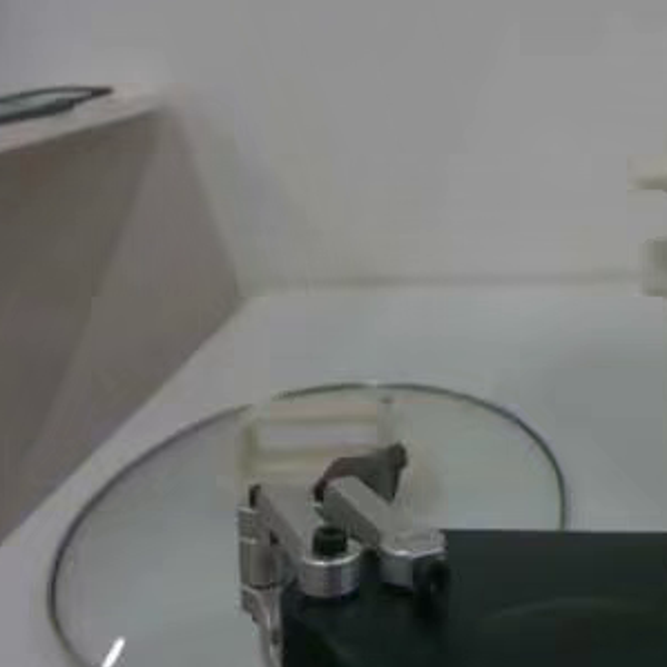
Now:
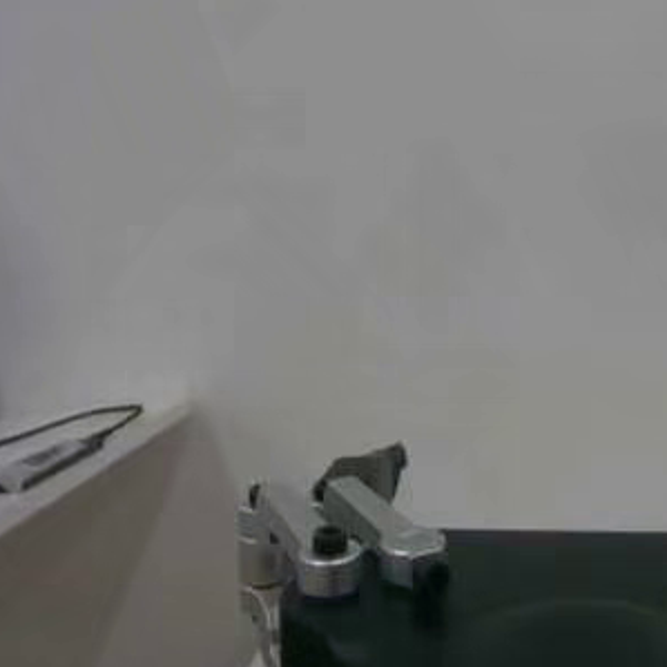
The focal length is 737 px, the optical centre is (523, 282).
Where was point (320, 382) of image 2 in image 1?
[287, 90]
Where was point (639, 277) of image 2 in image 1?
[606, 15]
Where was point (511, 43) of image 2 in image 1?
out of view
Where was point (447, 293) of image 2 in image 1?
[416, 11]
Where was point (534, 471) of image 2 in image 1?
[485, 198]
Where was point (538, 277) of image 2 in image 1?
[507, 4]
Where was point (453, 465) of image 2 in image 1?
[411, 184]
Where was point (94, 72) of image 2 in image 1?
out of view
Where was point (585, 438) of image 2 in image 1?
[537, 171]
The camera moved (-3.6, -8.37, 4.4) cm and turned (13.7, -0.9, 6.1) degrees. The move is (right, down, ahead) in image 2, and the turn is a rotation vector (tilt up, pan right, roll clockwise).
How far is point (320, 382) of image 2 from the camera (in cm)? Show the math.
Match in image 1: (287, 90)
Lens distortion: small
With the camera's turn undone = (287, 90) rotated by (-13.7, 0.9, -6.1) degrees = (297, 295)
Parallax in y = 295 - 382 = -87 px
Pixels from centre = 295 - 282 = 13 px
Depth = (focal length * move down - pixels from centre * move ahead) / parallax = (737 * (-8.37) - 13 * 4.4) / (-87) = (-6168.69 - 57.2) / (-87) = -6225.89 / (-87) = 71.6 cm
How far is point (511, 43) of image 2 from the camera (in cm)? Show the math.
Match in image 1: out of view, so can't triangulate
Depth by eye ~ 65.5 cm
